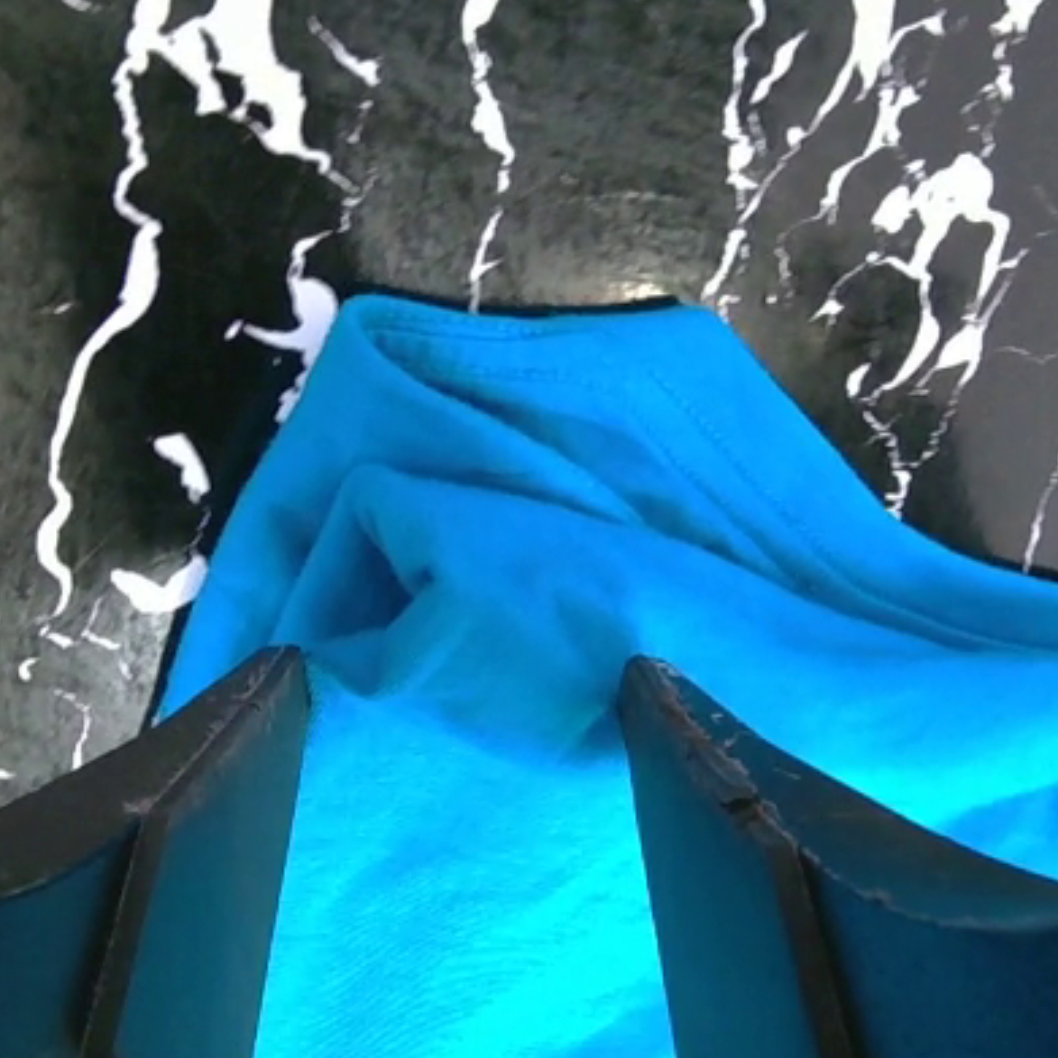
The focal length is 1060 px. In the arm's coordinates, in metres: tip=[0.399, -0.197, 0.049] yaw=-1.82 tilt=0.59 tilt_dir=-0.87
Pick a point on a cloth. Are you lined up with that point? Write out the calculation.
Cloth: at (493, 507)
Going straight down, the gripper lands at: (428, 631)
Offset right in the picture ≈ 0.013 m
Offset up in the picture ≈ 0.017 m
Picture right, in the arm's axes = (cos(yaw), sin(yaw)) = (cos(-1.82), sin(-1.82)) = (-0.247, -0.969)
Picture up, in the arm's axes = (-sin(yaw), cos(yaw)) = (0.969, -0.247)
Move = offset right × picture right + offset up × picture up = 0.013 × (-0.247, -0.969) + 0.017 × (0.969, -0.247) = (0.013, -0.017) m
New position = tip + move = (0.399, -0.197) + (0.013, -0.017) = (0.412, -0.214) m
Distance to move = √(0.013² + (-0.017)²) = 0.021 m
Lined up (within 0.02 m)? 0.021 ≥ 0.02, so no
